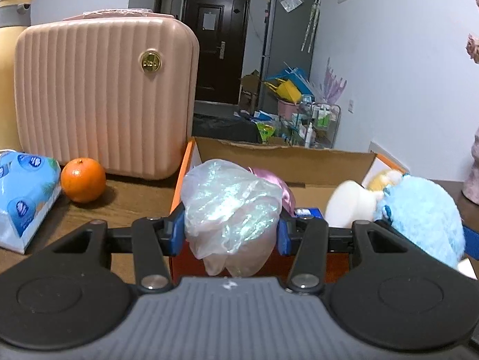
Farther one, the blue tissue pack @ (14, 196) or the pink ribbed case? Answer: pink ribbed case
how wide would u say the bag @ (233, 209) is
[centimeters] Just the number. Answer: 4.4
